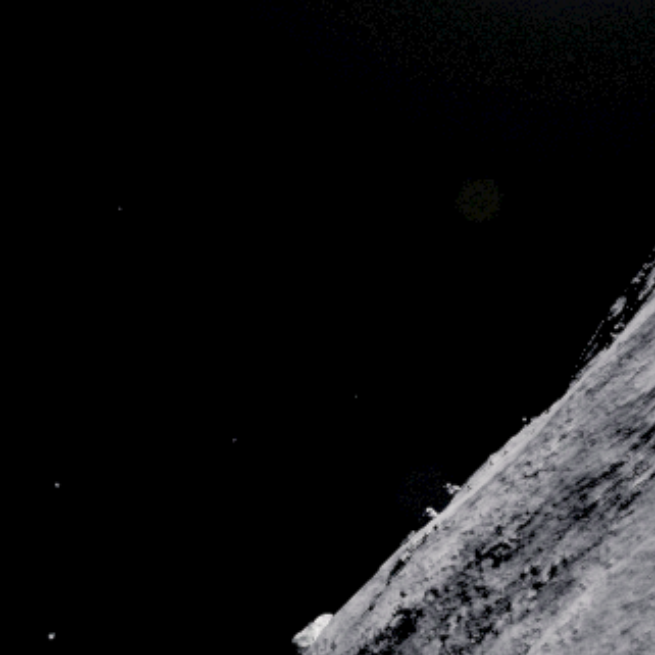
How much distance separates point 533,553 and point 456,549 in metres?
17.9

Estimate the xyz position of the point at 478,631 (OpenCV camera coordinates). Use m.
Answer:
(6.42, 12.64, 26.33)

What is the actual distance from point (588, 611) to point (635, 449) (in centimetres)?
1014

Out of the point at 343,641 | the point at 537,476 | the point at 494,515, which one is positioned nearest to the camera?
the point at 537,476

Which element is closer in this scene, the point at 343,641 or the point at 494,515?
the point at 494,515

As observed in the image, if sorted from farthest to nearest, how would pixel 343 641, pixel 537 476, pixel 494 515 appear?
pixel 343 641 > pixel 494 515 > pixel 537 476

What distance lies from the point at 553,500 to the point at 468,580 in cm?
735

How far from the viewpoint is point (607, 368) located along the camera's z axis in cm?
4371

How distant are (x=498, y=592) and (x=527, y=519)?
5416 millimetres

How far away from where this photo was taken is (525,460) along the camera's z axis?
150 ft

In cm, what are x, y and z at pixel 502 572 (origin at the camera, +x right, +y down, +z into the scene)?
(830, 1141, 2925)

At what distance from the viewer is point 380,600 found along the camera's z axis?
181ft

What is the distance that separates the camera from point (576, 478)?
95.7ft

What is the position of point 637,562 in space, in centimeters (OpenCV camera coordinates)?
(731, 554, 1418)

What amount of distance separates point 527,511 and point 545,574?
10353 millimetres

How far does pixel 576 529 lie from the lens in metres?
23.1

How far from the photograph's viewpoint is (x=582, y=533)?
21611 millimetres

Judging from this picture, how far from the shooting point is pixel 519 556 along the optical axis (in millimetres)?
28694

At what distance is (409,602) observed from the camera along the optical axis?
45.6 metres

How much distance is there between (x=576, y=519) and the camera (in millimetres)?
24597

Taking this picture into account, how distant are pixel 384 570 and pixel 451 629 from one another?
37872mm

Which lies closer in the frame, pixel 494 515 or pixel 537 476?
pixel 537 476
